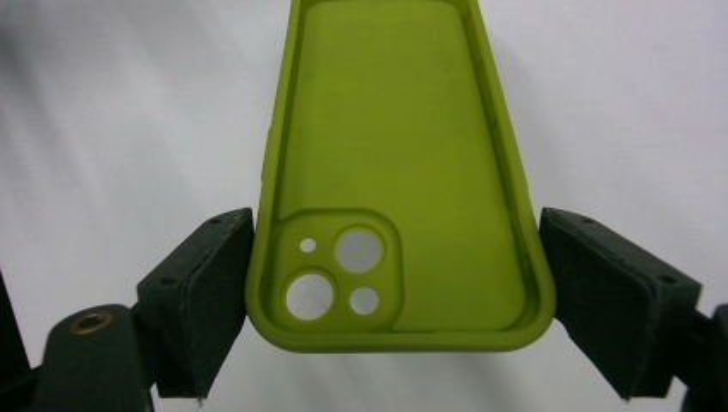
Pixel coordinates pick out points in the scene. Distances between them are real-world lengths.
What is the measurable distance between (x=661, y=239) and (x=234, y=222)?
186 mm

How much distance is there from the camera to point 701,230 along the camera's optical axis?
0.169 meters

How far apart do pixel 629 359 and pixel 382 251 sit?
0.172 ft

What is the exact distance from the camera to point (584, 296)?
3.04 inches

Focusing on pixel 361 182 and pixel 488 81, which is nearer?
pixel 361 182

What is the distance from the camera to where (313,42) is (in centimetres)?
14.5

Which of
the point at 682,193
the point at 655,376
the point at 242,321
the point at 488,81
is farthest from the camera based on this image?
the point at 682,193

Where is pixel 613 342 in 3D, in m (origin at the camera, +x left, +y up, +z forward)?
(-0.047, -0.026, 0.070)

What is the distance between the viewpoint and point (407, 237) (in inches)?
3.69

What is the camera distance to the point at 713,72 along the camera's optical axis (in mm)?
195

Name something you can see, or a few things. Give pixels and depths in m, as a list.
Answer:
- case [395,172]: 0.103 m

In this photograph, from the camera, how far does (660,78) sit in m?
0.196

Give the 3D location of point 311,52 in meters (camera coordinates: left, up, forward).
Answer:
(0.019, 0.058, 0.140)

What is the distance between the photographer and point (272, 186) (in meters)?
0.094

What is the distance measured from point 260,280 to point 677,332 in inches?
3.10

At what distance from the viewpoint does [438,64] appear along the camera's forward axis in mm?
138

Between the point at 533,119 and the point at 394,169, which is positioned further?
the point at 533,119

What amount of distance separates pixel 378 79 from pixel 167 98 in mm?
136
